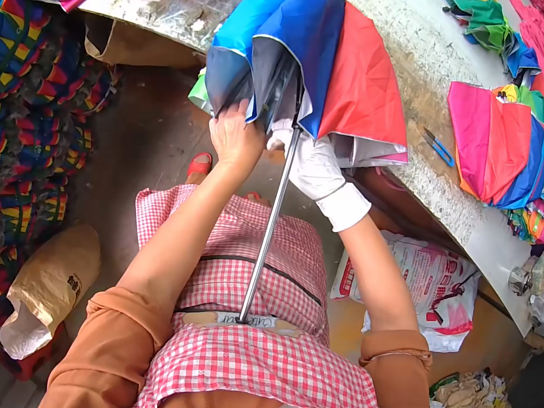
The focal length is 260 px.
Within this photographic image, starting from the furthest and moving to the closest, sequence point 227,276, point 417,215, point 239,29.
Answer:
point 417,215 → point 227,276 → point 239,29

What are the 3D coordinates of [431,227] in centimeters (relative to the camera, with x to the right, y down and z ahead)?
(81.4, 9.9, 114.9)

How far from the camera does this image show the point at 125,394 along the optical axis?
0.443ft

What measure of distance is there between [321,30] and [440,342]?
1.370 meters

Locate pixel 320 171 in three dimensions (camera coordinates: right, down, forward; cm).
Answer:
(6.4, -4.2, 33.8)

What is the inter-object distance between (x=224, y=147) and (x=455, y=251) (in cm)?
116.8

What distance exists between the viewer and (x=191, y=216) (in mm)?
305

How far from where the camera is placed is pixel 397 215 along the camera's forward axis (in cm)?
124.3

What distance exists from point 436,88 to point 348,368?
59.6 cm

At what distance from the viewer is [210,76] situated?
323mm

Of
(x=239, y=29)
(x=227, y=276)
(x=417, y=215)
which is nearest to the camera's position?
(x=239, y=29)

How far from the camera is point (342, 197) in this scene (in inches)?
14.12

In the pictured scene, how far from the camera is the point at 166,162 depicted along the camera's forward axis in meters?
1.156

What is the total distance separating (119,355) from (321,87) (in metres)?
0.372

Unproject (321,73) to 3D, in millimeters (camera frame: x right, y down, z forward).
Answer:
(67, -173, 312)

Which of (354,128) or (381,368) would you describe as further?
(354,128)

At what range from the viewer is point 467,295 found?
0.981 meters

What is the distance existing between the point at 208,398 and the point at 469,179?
66.0cm

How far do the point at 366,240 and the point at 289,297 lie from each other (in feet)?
0.425

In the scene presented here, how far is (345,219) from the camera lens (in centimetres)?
34.9

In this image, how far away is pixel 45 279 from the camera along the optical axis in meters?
0.662

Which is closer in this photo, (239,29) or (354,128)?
(239,29)
